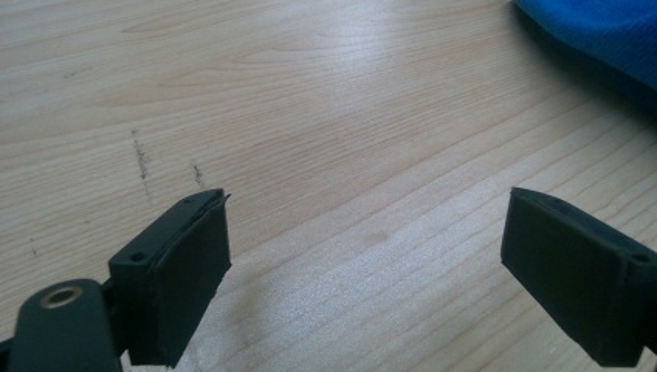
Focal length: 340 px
**how far away is the point at (253, 67) from the camera in this shot**
0.182 meters.

**What distance is the point at (211, 95) from the camera at?**
0.170 meters.

**I need to know: is the point at (310, 267) over 0.2 meters from the camera? (Y/N)**
N.

**Depth reading at the point at (496, 270)?**
0.127 meters.

**Let me know the depth of the point at (2, 161).**
0.145 meters.

**How much is the distance from the point at (2, 161) to the point at (310, 267)?**
0.142 meters.

**How far would I have to move to get from the point at (496, 270) to the point at (211, 95) in a straight line?**
0.152 meters.

